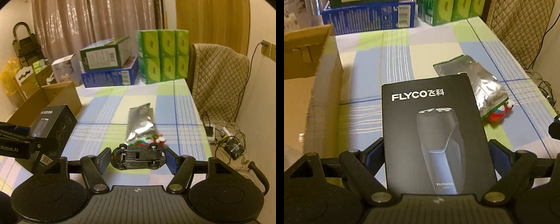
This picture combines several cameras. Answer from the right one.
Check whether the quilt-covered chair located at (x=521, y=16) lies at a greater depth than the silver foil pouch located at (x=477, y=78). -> Yes.
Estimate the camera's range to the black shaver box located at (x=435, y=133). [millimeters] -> 135 mm.
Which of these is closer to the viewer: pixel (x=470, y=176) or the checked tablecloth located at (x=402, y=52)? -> Pixel (x=470, y=176).
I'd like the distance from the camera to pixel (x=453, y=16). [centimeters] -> 59.4 cm.
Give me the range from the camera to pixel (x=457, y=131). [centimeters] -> 13.4 cm.
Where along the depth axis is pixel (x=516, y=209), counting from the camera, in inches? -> 2.0 in.
